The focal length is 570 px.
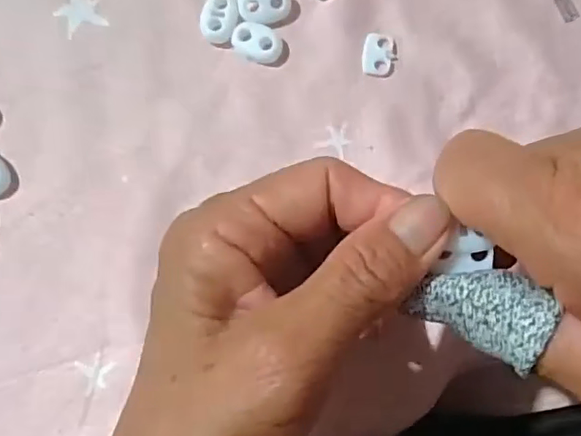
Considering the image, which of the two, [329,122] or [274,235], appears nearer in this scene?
[274,235]

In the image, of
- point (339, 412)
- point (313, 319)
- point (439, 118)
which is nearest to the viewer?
point (313, 319)

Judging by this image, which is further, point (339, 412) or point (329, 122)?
point (329, 122)

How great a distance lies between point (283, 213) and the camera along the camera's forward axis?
0.541 feet

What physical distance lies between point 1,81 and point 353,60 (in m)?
0.154

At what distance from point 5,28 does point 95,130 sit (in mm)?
63

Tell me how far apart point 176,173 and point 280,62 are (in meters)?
0.065

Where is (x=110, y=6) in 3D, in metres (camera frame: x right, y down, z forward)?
(-0.080, -0.094, 0.261)

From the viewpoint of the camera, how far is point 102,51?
0.843ft

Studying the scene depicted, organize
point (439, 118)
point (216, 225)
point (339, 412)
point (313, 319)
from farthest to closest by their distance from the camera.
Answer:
point (439, 118) → point (339, 412) → point (216, 225) → point (313, 319)

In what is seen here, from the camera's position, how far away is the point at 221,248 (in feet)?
0.521

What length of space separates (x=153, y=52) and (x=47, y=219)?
0.085 meters

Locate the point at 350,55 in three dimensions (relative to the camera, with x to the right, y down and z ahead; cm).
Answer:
(2.6, -6.9, 24.4)

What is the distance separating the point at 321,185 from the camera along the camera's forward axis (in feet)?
0.546

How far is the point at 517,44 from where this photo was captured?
23.5 centimetres

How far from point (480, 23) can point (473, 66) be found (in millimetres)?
20

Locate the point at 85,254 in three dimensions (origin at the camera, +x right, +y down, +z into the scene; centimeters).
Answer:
(-8.4, 1.5, 23.8)

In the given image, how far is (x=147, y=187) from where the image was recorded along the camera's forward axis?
0.795 ft

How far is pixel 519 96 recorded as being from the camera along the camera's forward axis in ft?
0.753

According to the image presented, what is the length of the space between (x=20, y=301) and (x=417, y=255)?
173 millimetres

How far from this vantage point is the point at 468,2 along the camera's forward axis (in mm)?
242

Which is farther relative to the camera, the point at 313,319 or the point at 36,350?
the point at 36,350

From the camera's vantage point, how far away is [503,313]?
0.475ft
